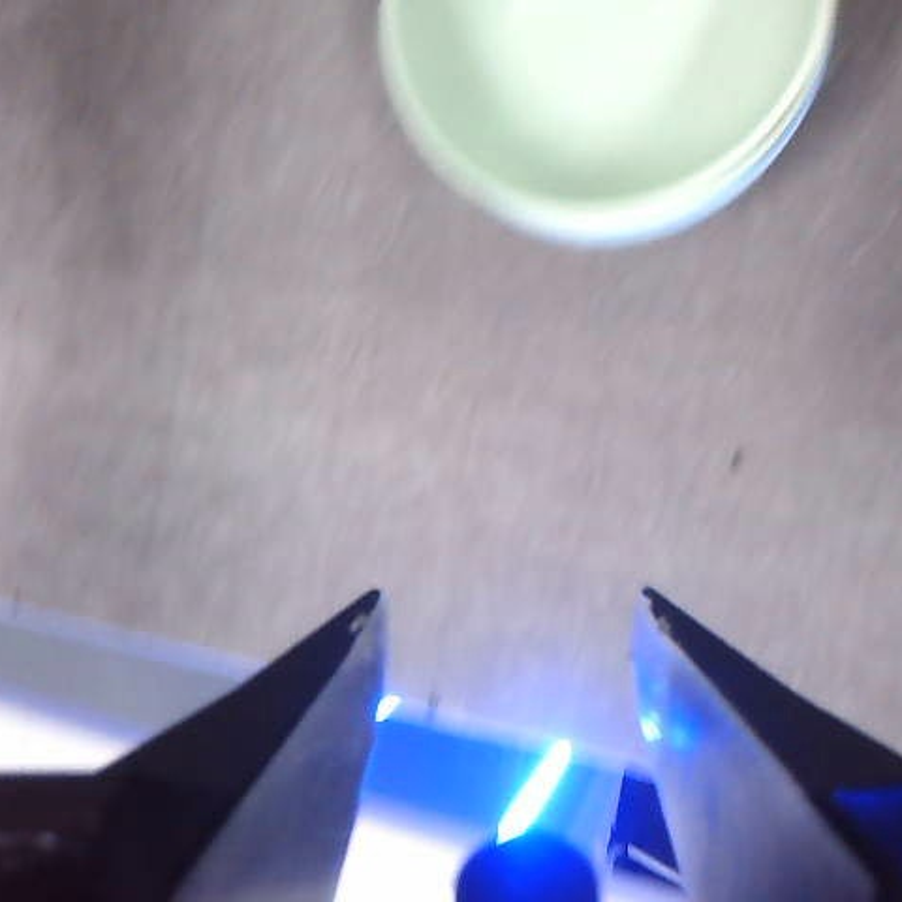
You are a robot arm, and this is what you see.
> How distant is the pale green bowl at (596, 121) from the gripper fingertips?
roughly 26.5 centimeters
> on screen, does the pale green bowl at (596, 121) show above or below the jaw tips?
above
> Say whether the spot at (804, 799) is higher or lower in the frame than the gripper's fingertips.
lower
